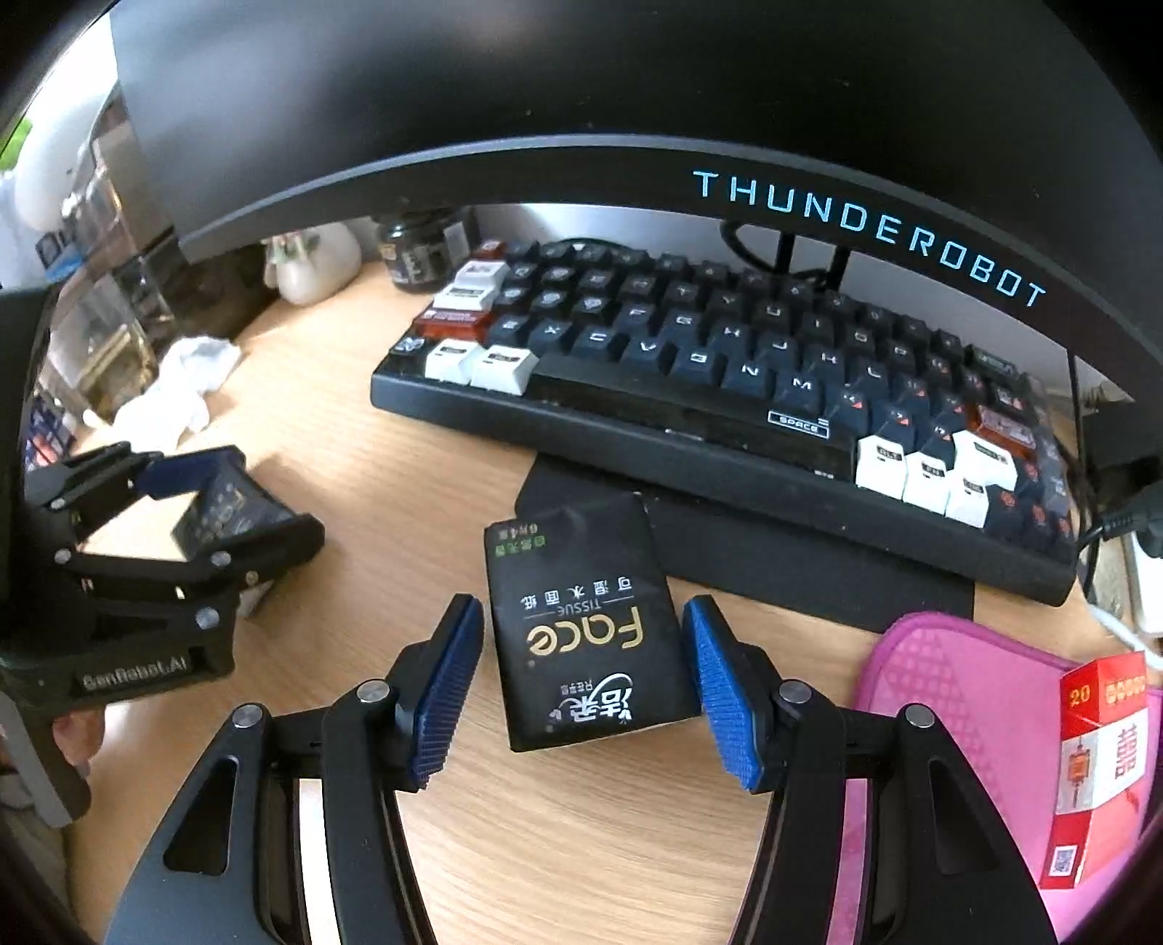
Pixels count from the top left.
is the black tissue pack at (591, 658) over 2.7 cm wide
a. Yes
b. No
a.

